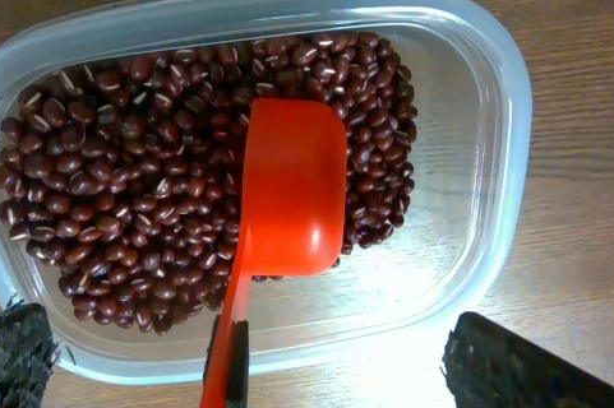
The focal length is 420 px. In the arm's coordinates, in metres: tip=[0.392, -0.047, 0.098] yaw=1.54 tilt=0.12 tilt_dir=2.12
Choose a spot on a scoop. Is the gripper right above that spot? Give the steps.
Scoop: at (294, 172)
Going straight down, the gripper lands at: (242, 231)
Error right in the image ≈ 0.014 m
Error up in the image ≈ 0.025 m
Image right, in the arm's axes = (cos(yaw), sin(yaw)) = (cos(1.54), sin(1.54)) = (0.031, 1.000)
Image up, in the arm's axes = (-sin(yaw), cos(yaw)) = (-1.000, 0.031)
Move = error right × image right + error up × image up = 0.014 × (0.031, 1.000) + 0.025 × (-1.000, 0.031) = (-0.025, 0.015) m
Target = tip + move = (0.392, -0.047) + (-0.025, 0.015) = (0.367, -0.032) m
Distance to move = √((-0.025)² + 0.015²) = 0.029 m
Lined up (within 0.02 m)? 0.029 ≥ 0.02, so no
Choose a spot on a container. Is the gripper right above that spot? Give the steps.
Container: at (388, 300)
Going straight down, the gripper lands at: (242, 231)
Error right in the image ≈ 0.085 m
Error up in the image ≈ -0.079 m
Image right, in the arm's axes = (cos(yaw), sin(yaw)) = (cos(1.54), sin(1.54)) = (0.031, 1.000)
Image up, in the arm's axes = (-sin(yaw), cos(yaw)) = (-1.000, 0.031)
Move = error right × image right + error up × image up = 0.085 × (0.031, 1.000) + (-0.079) × (-1.000, 0.031) = (0.082, 0.083) m
Target = tip + move = (0.392, -0.047) + (0.082, 0.083) = (0.474, 0.036) m
Distance to move = √(0.082² + 0.083²) = 0.117 m
Lined up (within 0.02 m)? 0.117 ≥ 0.02, so no
